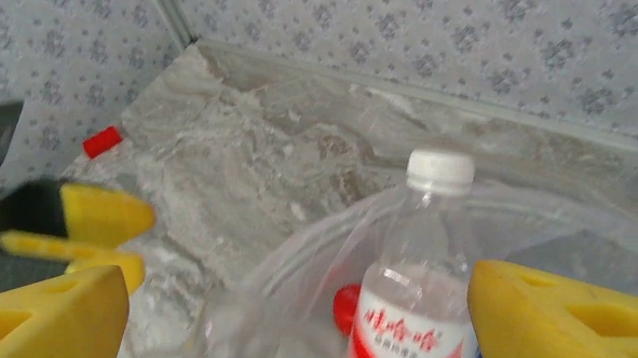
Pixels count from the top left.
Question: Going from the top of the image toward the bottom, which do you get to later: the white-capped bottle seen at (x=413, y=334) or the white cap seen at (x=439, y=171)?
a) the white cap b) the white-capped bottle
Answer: b)

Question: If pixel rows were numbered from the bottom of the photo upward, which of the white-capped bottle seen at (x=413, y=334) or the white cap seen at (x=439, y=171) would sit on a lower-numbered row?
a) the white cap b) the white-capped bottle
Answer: b)

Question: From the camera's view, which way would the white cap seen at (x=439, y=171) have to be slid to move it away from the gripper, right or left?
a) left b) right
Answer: b)

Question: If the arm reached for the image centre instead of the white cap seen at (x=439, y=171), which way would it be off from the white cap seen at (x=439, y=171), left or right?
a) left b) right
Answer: a)

